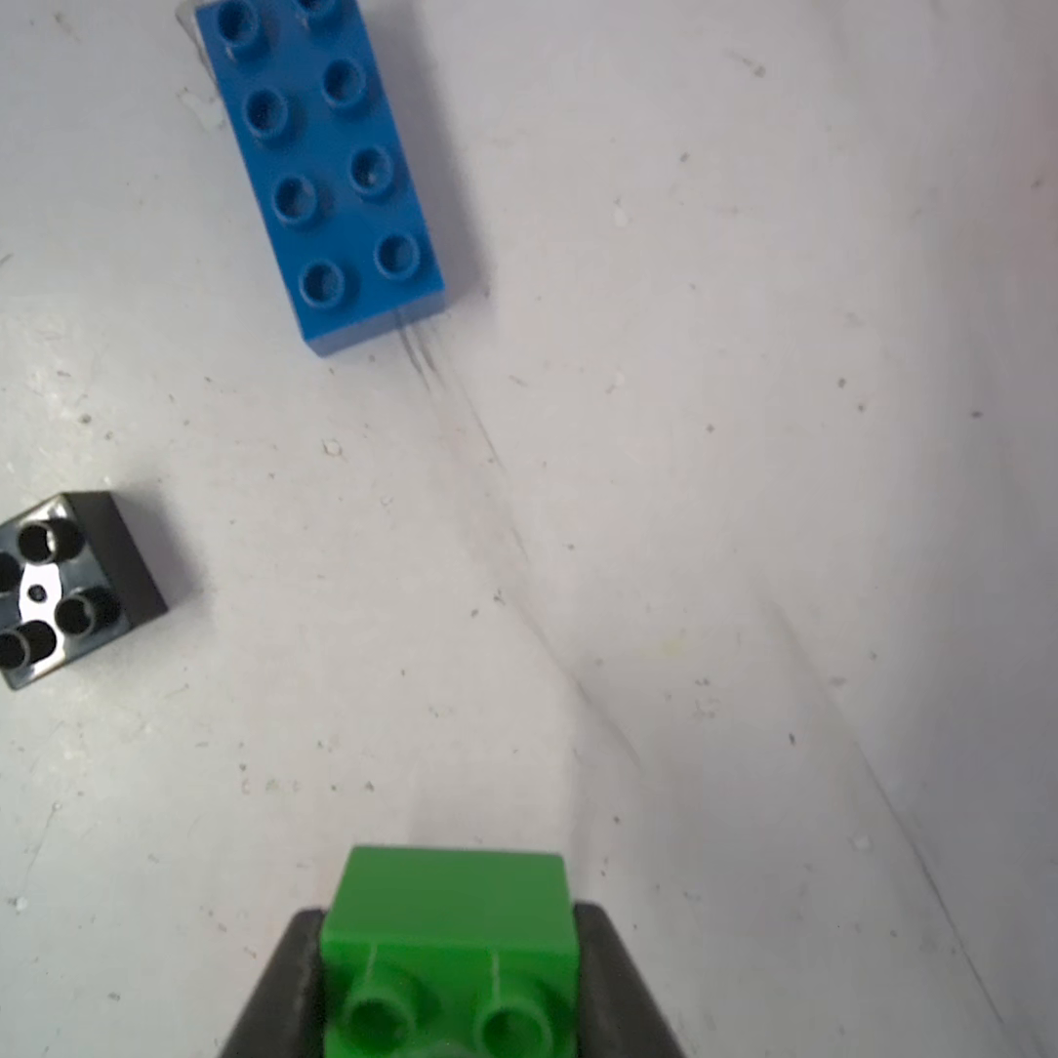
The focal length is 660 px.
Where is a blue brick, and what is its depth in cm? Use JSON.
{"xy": [293, 55], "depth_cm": 13.3}
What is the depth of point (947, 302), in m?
0.156
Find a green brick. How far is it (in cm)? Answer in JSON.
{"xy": [449, 929], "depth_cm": 7.7}
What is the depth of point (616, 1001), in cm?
7.4
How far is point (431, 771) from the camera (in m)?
0.169
